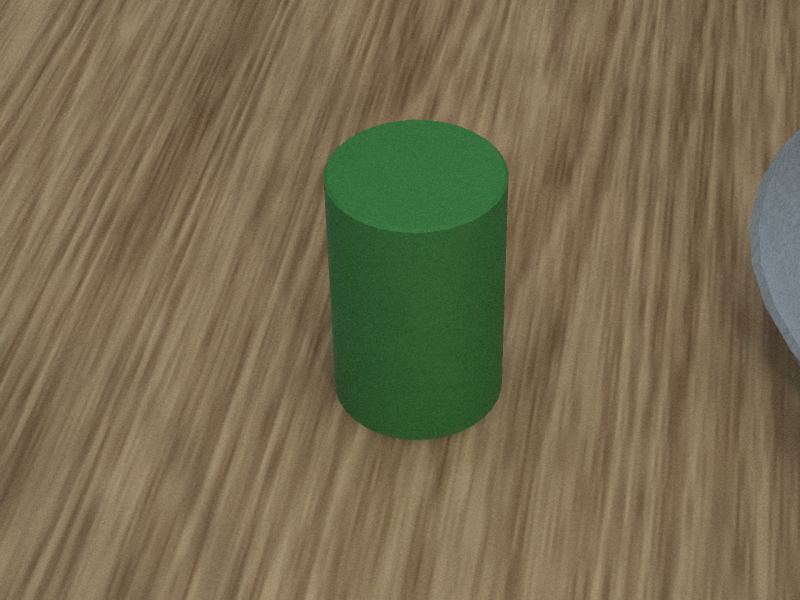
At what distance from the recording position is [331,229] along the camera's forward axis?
528 millimetres

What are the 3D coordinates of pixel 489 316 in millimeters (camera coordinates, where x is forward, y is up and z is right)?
(544, -5, 28)

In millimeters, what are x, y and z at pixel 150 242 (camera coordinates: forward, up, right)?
(643, 21, -91)

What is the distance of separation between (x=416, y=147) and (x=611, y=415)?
0.366ft

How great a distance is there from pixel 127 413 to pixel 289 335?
63 millimetres

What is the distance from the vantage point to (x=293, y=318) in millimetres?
610

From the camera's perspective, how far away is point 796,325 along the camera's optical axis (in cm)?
57.0

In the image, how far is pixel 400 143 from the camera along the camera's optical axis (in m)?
0.538

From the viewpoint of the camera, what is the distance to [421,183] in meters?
0.523

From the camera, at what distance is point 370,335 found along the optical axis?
539 millimetres

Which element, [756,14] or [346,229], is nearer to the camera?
[346,229]

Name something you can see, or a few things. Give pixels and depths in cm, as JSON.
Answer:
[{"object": "cylinder", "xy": [417, 276], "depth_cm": 51.8}]

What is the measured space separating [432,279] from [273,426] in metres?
0.086

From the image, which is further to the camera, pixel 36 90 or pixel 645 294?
pixel 36 90

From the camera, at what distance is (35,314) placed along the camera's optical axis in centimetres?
61.4

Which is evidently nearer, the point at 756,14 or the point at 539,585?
the point at 539,585

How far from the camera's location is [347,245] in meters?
0.522

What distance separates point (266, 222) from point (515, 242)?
0.093 m
